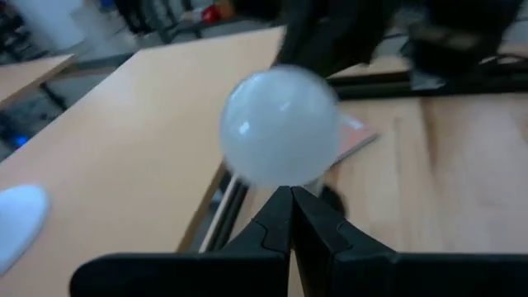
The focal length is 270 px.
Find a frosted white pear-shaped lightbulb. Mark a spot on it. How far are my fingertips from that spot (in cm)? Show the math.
Where the fingertips would meet: at (291, 197), depth ≈ 11.0 cm
Frosted white pear-shaped lightbulb: at (279, 120), depth ≈ 12.9 cm
Forward = object depth - fingertip depth = 12.9 - 11.0 = 1.9 cm
Right of the fingertips ≈ -0.4 cm
Down from the fingertips ≈ -3.4 cm
Straight-line distance = √(forward² + right² + down²) = √(1.9² + (-0.4)² + (-3.4)²) = 3.9 cm
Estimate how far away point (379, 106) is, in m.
0.531
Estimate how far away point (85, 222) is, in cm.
50.5
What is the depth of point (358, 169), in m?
0.436
